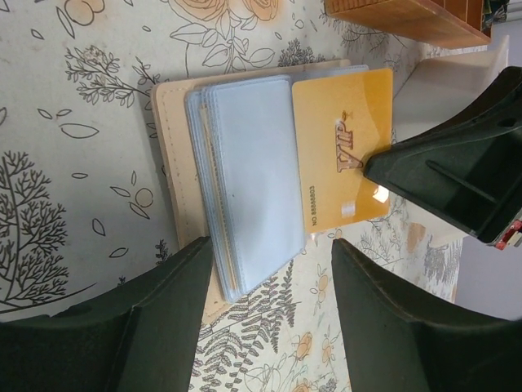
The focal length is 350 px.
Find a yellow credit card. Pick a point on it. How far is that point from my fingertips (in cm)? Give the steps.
Where the fingertips would meet: at (272, 244), depth ≈ 14.9 cm
Yellow credit card: at (341, 104), depth ≈ 17.4 cm
Ahead = object depth − fingertip depth = 17.4 − 14.9 = 2.5 cm
Right of the fingertips ≈ 3.4 cm
Down from the fingertips ≈ -6.6 cm
Distance = √(ahead² + right² + down²) = √(2.5² + 3.4² + (-6.6)²) = 7.8 cm
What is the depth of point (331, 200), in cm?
19.7
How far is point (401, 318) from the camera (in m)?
0.068
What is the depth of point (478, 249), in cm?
74.1
